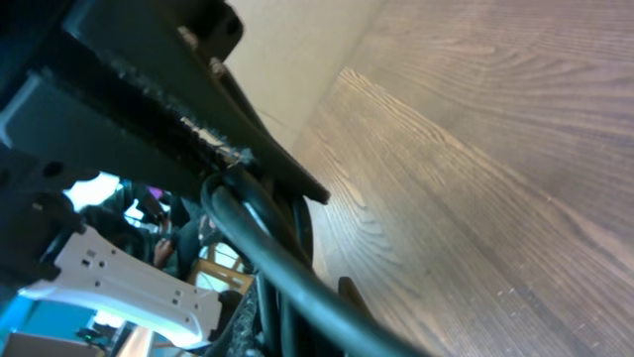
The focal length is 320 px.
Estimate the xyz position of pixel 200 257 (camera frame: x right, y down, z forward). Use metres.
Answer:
(-0.610, 0.432, 1.721)

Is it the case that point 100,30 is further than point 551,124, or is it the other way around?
point 551,124

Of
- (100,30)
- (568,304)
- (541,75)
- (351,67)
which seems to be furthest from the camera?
(351,67)

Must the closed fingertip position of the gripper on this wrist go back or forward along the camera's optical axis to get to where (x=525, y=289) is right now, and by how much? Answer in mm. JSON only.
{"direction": "forward", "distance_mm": 177}

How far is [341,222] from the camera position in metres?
0.551

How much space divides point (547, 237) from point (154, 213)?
1.923m

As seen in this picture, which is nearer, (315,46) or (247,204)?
(247,204)

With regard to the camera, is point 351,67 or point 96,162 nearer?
point 96,162

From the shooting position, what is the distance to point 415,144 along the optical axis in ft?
1.568

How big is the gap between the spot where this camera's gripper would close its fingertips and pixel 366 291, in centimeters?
36.3

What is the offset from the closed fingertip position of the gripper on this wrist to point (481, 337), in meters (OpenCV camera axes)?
(0.150, 0.109, 0.190)

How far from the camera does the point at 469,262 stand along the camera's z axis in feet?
1.067

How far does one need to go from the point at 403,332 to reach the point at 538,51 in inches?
13.94

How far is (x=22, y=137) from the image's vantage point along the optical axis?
0.253 feet

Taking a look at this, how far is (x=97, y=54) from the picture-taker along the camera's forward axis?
0.077 metres

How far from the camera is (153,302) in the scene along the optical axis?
339 mm

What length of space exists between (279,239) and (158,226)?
6.354 feet

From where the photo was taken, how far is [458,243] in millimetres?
345

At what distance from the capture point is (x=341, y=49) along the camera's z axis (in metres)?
0.853

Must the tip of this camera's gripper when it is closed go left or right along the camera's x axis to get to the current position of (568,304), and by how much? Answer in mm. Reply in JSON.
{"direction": "right", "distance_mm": 194}

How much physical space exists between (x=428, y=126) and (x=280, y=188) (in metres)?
0.421

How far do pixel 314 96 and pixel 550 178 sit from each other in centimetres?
67.2

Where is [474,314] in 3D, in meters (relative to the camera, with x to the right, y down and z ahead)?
(0.150, 0.129, 0.299)

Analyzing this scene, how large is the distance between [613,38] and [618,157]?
0.129m

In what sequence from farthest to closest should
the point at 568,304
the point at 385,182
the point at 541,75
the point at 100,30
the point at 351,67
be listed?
the point at 351,67 → the point at 385,182 → the point at 541,75 → the point at 568,304 → the point at 100,30

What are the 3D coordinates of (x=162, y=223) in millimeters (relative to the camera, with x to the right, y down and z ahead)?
(-856, 265, 1812)

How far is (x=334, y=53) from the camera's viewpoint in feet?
2.801
